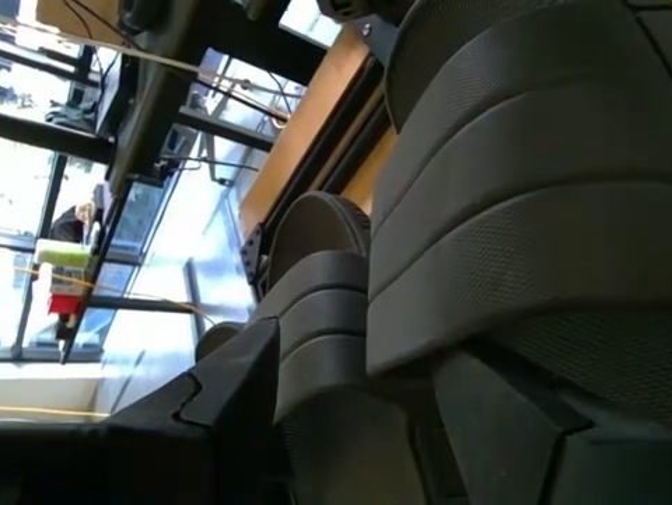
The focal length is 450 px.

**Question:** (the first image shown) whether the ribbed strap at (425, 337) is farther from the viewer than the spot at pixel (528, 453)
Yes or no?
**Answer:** yes

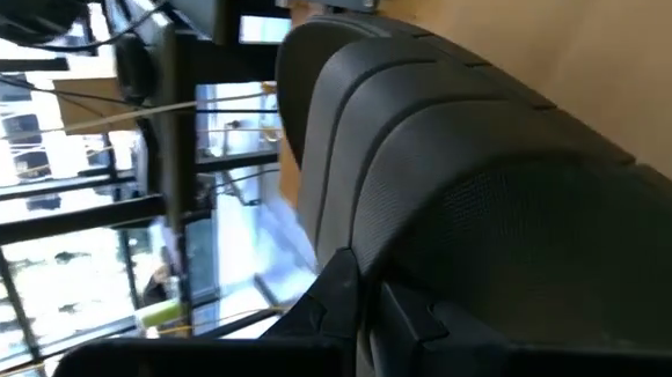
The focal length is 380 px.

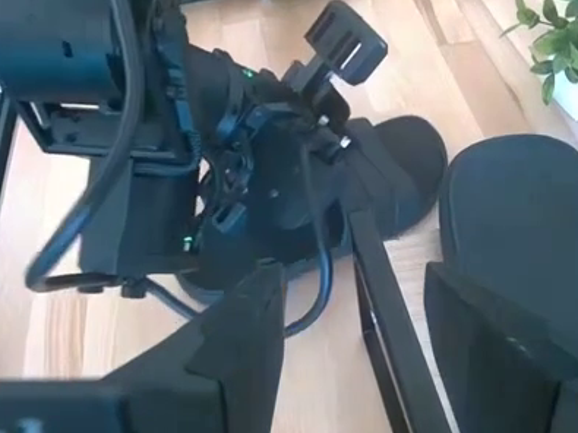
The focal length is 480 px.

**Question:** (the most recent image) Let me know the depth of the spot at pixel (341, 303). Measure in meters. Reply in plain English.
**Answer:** Looks like 0.4 m.

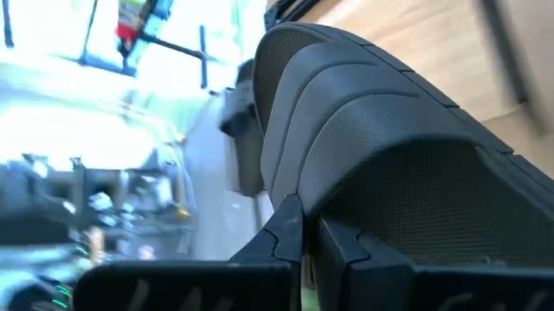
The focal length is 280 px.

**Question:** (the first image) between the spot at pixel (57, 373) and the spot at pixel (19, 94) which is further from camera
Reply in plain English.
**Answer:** The spot at pixel (57, 373) is farther.

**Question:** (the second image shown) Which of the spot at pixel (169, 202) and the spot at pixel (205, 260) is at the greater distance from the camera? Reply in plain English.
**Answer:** My answer is the spot at pixel (205, 260).

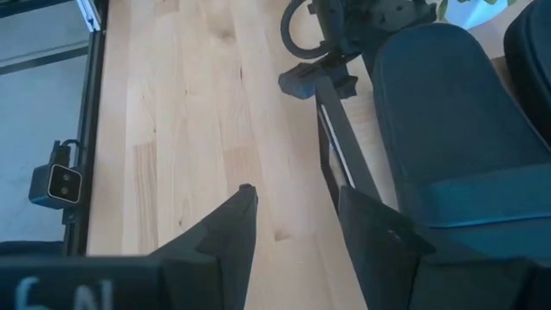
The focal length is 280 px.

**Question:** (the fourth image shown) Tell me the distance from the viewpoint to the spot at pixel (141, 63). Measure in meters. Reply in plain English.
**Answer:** The depth is 3.0 m.

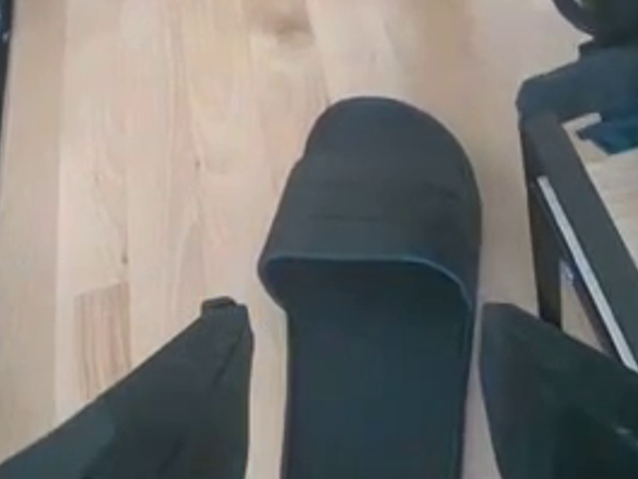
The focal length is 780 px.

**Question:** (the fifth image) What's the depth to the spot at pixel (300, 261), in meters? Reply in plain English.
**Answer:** Its depth is about 0.3 m.

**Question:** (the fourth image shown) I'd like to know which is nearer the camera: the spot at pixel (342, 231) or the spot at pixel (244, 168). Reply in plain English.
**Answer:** Going with the spot at pixel (342, 231).

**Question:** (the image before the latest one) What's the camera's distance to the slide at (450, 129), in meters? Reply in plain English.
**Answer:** About 0.2 m.

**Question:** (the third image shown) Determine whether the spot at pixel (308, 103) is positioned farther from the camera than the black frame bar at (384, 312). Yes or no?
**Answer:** yes

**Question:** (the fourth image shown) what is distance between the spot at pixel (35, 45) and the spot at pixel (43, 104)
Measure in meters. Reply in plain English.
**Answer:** roughly 0.6 m

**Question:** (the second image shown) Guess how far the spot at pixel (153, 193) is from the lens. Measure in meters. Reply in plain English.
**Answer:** It's roughly 0.9 m from the lens.

